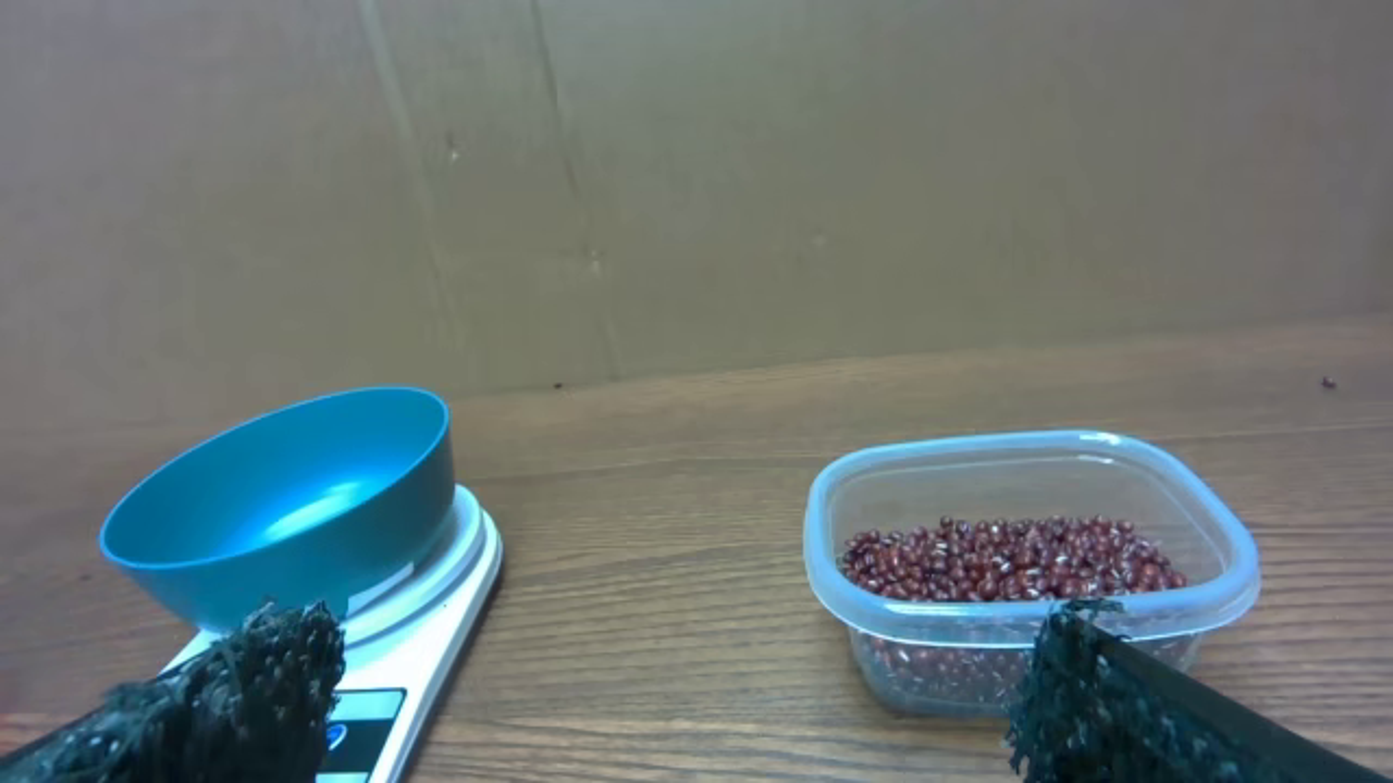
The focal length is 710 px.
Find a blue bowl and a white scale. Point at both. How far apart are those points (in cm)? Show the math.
Blue bowl: at (297, 507), depth ≈ 42.9 cm
White scale: at (414, 618), depth ≈ 35.7 cm
Gap in the image plane ≈ 11.0 cm
Depth gap = 42.9 - 35.7 = 7.2 cm
Total distance = √(gap in the image plane² + depth gap²) = √(11.0² + 7.2²) = 13.1 cm
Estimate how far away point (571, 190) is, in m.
0.582
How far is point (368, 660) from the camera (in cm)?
33.8
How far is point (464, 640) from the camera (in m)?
0.375
